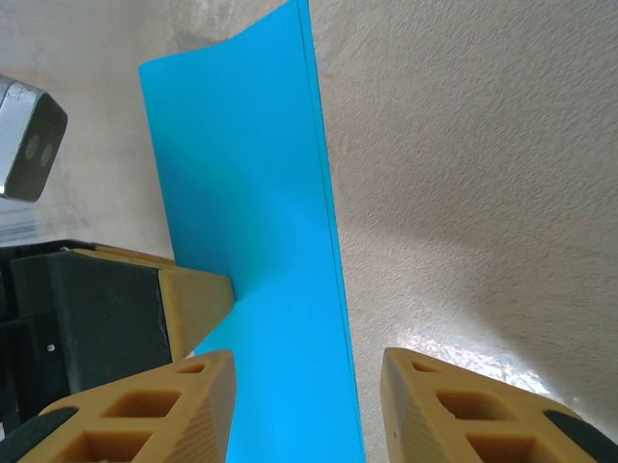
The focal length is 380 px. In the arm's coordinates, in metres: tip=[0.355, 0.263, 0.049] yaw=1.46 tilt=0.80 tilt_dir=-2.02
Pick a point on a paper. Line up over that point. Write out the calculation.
Paper: pixel (251, 193)
Going straight down, the gripper lands at: (393, 317)
Offset right in the image ≈ -0.067 m
Offset up in the image ≈ 0.033 m
Image right, in the arm's axes = (cos(yaw), sin(yaw)) = (cos(1.46), sin(1.46)) = (0.111, 0.994)
Image up, in the arm's axes = (-sin(yaw), cos(yaw)) = (-0.994, 0.111)
Move = offset right × image right + offset up × image up = -0.067 × (0.111, 0.994) + 0.033 × (-0.994, 0.111) = (-0.040, -0.063) m
New position = tip + move = (0.355, 0.263) + (-0.040, -0.063) = (0.315, 0.200) m
Distance to move = √((-0.040)² + (-0.063)²) = 0.075 m
Lined up to begin with (within 0.02 m)? 0.075 ≥ 0.02, so no
